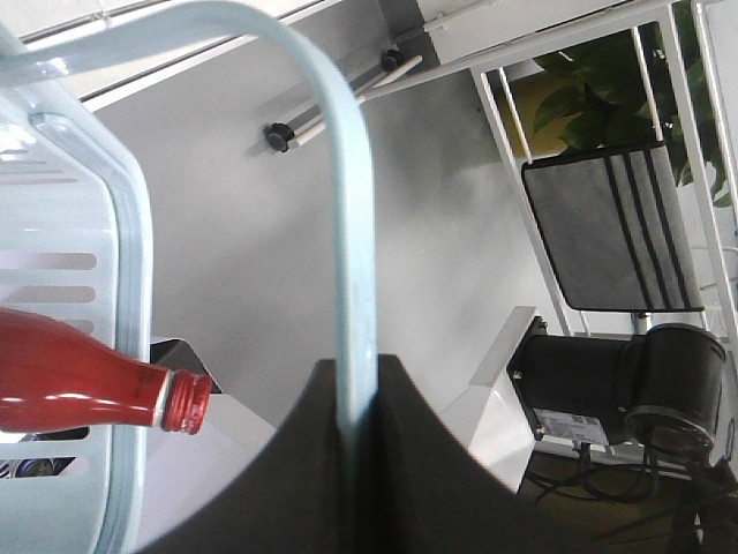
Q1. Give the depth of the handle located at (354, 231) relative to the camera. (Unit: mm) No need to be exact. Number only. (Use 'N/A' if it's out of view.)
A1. 98

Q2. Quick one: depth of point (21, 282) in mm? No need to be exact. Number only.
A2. 274

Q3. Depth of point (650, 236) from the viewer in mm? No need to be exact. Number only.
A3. 1214

